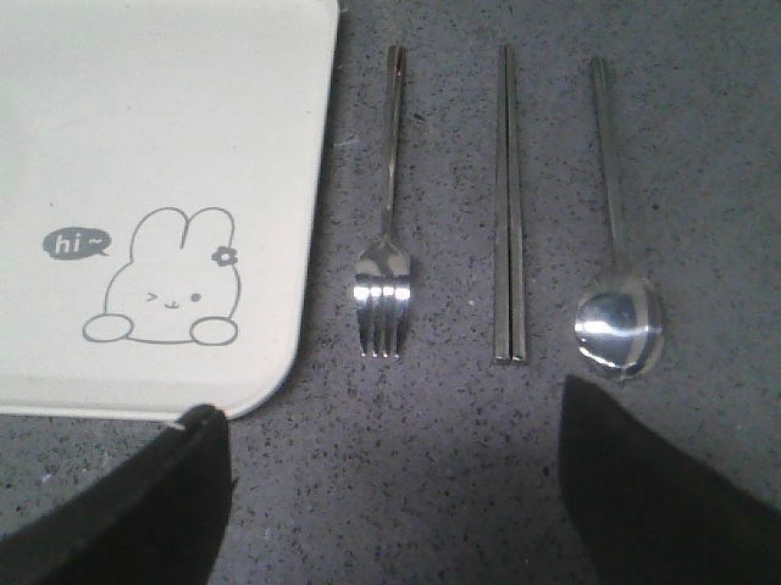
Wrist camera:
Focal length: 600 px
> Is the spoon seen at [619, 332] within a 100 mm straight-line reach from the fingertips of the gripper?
No.
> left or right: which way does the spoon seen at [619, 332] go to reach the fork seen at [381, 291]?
left
